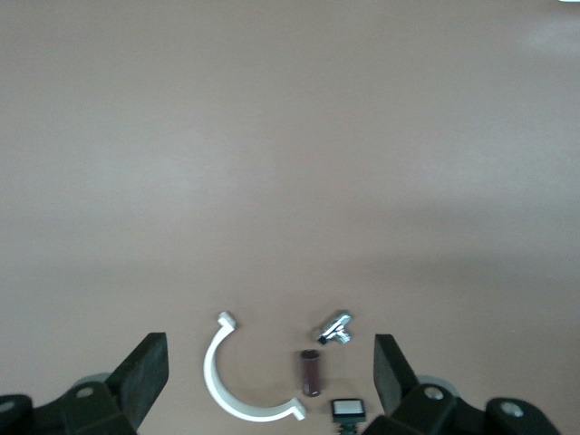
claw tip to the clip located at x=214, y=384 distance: 43 centimetres
